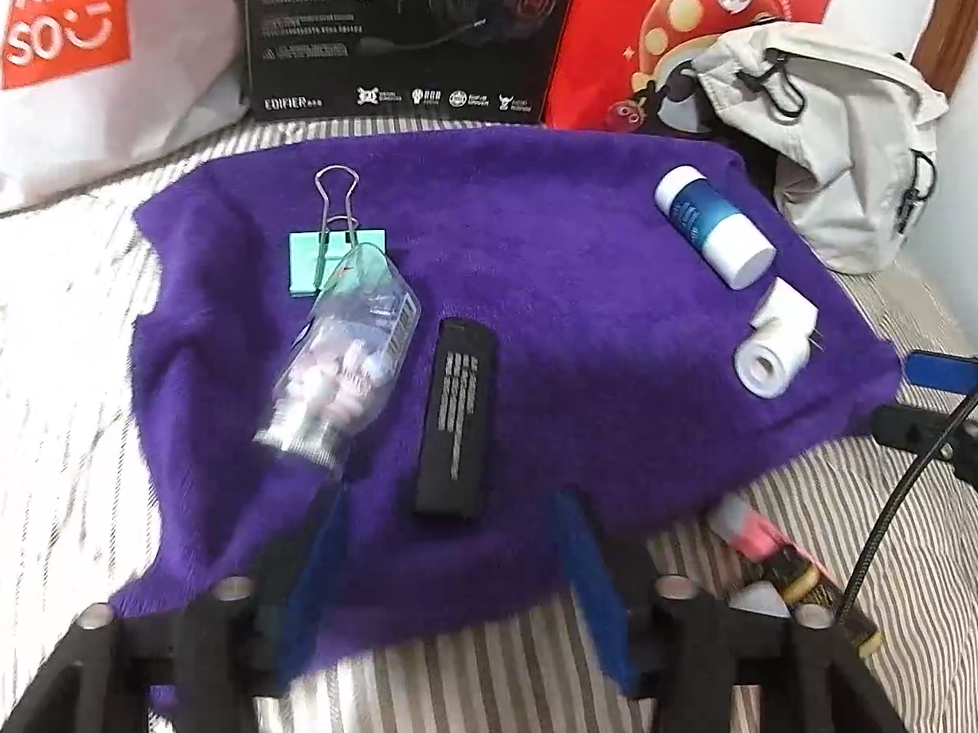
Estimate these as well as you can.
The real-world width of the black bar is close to 2.2 cm.
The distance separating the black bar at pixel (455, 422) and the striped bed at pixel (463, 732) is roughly 10.4 cm.
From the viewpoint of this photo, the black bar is 16.5 cm away.
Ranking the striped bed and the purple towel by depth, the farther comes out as the purple towel.
